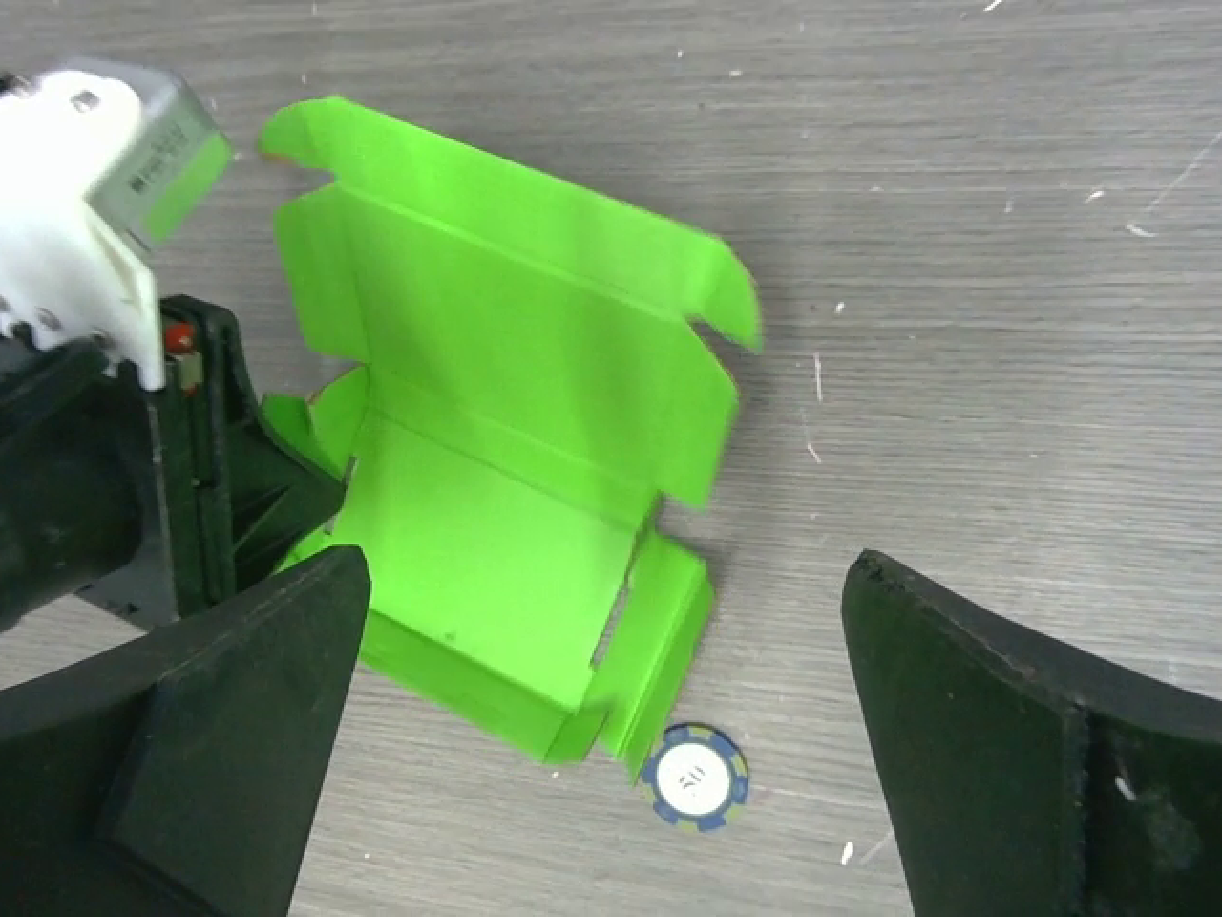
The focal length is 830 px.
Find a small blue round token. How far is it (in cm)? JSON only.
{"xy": [694, 772], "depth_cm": 30.3}
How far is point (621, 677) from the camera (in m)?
0.301
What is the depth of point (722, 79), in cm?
29.0
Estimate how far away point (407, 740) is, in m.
0.334
